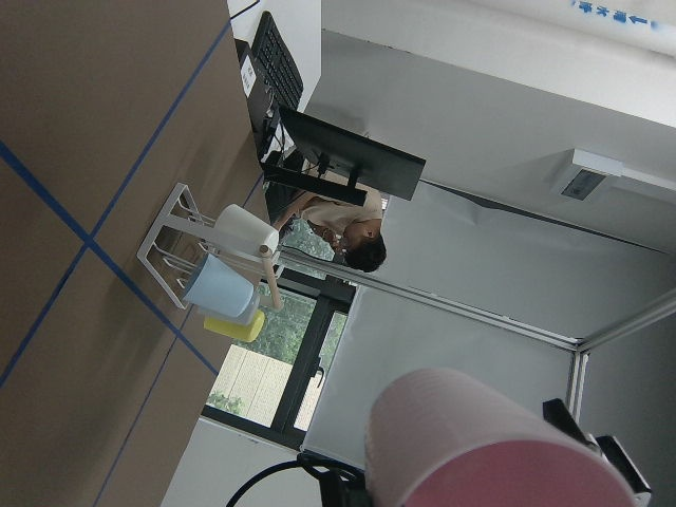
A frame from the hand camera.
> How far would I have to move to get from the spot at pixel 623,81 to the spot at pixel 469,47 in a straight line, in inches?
27.9 in.
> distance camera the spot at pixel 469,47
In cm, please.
225.7 cm.
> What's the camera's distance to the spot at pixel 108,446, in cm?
79.4 cm.
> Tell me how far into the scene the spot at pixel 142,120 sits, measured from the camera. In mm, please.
603 mm.
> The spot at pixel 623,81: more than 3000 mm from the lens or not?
No.
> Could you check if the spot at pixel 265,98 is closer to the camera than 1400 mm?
Yes.
